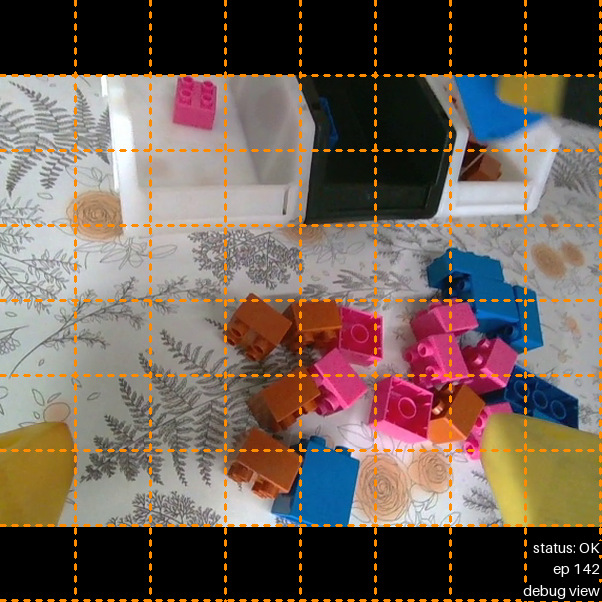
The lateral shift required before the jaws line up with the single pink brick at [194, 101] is 2.4 in left.
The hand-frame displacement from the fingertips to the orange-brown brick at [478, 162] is 7.6 in right, 0.5 in up and 12.8 in forward.
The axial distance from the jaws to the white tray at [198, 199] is 7.2 in.
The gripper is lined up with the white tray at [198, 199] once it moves 1.8 in left and 0.4 in up.
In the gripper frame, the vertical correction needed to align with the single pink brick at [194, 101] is 2.5 in up.
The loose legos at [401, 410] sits 7.6 in from the gripper's fingertips.
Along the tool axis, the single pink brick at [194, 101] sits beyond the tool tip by 11.0 in.
